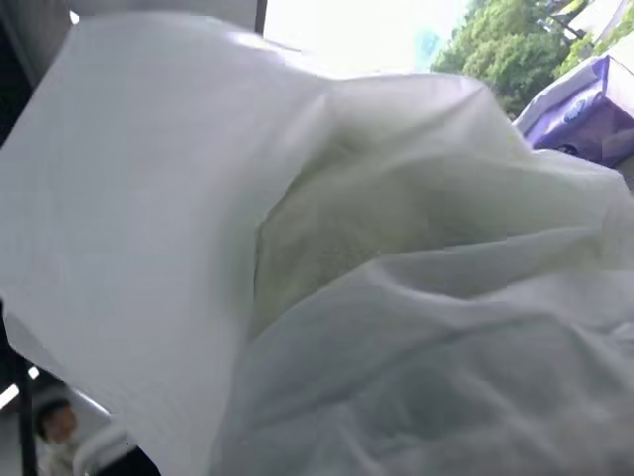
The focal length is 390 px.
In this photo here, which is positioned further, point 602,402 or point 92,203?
point 92,203

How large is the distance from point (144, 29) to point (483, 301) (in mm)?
142

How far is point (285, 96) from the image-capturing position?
0.436 feet

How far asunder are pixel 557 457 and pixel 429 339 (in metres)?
0.032

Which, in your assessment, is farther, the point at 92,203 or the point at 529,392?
the point at 92,203

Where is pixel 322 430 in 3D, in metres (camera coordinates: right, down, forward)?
(0.002, 0.043, 0.086)

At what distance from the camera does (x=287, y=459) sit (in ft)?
0.288

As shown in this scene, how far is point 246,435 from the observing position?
94 millimetres

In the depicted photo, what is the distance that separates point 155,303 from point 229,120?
65 millimetres

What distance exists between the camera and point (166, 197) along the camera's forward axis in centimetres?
12.4

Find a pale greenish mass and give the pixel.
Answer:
(337, 228)

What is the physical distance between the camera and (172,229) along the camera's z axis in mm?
122

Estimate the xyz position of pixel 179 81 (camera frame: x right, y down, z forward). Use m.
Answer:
(-0.045, -0.053, 0.133)

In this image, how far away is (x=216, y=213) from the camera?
0.409 ft

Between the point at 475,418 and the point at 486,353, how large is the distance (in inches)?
0.55

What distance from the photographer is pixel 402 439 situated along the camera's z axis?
0.265ft

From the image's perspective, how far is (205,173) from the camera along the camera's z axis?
0.128 metres

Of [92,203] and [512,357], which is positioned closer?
[512,357]
